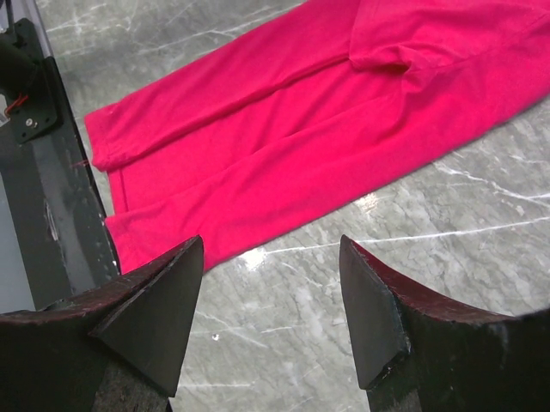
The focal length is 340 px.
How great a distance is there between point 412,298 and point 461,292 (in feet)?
0.853

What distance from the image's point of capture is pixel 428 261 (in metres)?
0.312

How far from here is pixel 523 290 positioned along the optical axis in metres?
0.290

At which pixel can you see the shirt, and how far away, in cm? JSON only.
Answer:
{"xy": [284, 129], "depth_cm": 36.5}

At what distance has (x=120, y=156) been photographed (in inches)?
15.95

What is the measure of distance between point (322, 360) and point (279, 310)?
0.061m

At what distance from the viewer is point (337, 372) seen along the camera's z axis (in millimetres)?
311

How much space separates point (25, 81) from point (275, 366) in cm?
48.9

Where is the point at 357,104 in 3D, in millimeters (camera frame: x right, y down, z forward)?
(80, -105, 353)

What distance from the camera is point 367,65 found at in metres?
0.357

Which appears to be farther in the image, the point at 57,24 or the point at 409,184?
the point at 57,24

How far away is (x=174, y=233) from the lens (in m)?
0.370

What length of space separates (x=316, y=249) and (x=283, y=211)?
5.1 cm

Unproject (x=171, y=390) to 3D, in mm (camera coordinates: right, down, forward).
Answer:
(-36, 61, 109)

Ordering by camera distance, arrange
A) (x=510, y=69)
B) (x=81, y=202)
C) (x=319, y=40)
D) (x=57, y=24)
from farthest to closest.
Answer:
1. (x=57, y=24)
2. (x=81, y=202)
3. (x=319, y=40)
4. (x=510, y=69)

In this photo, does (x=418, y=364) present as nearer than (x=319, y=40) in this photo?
Yes

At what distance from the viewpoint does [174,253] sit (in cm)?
12.3

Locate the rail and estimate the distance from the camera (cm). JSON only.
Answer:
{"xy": [76, 197], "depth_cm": 41.9}

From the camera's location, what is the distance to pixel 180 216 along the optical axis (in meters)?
0.372
